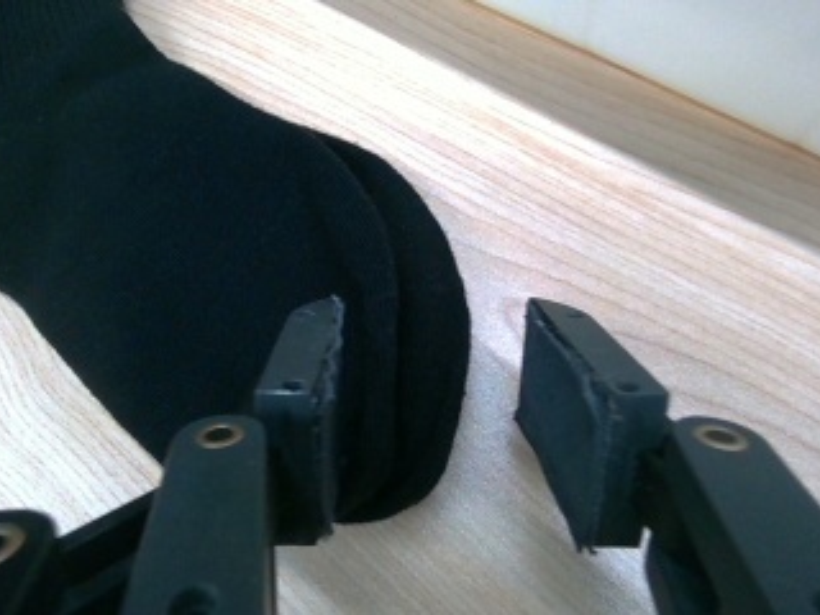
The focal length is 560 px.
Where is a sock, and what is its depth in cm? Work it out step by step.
Pixel: (162, 216)
Opposite edges: (80, 377), (244, 102)
Size in pixels = √((244 - 80)² + (377 - 102)²) = 320 px
True size ≈ 8.2 cm
Depth = focal length × true size / size in pixels = 560 × 8.2 / 320 = 14.3 cm
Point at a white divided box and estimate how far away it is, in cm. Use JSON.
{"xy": [811, 67], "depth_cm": 11.5}
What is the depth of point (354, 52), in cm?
16.9
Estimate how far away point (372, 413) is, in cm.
9.6
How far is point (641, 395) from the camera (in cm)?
6.7
